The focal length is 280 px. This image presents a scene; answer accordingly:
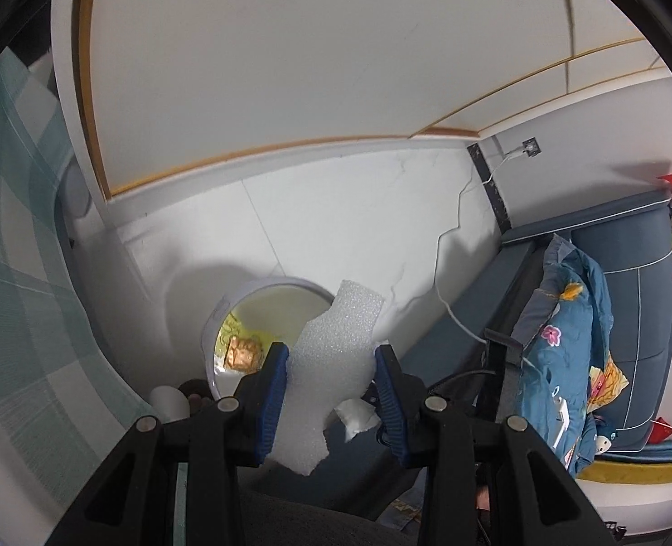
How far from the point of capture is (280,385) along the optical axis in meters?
0.097

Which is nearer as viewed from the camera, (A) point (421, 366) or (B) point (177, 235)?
(B) point (177, 235)

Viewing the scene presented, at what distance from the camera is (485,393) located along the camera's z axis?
0.573ft

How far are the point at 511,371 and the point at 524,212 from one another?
141.0 centimetres

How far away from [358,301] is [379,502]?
0.354m

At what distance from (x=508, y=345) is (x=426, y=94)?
1.697ft

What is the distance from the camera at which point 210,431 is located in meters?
0.061

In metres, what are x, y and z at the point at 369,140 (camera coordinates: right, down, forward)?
(0.086, -0.340, 0.660)

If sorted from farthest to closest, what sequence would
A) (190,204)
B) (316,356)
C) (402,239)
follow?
(402,239), (190,204), (316,356)

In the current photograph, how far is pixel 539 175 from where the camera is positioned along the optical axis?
1059mm

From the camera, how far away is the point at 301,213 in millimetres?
636

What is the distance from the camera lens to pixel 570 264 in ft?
1.701

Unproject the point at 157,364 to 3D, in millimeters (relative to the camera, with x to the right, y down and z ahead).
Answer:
(-319, 161, 405)

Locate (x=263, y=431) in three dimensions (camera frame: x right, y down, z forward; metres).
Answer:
(-0.020, 0.044, 0.067)

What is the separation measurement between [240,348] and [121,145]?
15.59 inches

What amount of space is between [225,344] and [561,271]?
78.9cm

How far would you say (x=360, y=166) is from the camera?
776mm

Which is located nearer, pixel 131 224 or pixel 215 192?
pixel 131 224

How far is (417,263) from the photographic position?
2.781 ft

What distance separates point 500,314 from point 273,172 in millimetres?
685

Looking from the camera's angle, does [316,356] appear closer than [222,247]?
Yes

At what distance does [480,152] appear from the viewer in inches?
49.46

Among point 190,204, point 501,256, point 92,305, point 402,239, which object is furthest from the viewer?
point 501,256
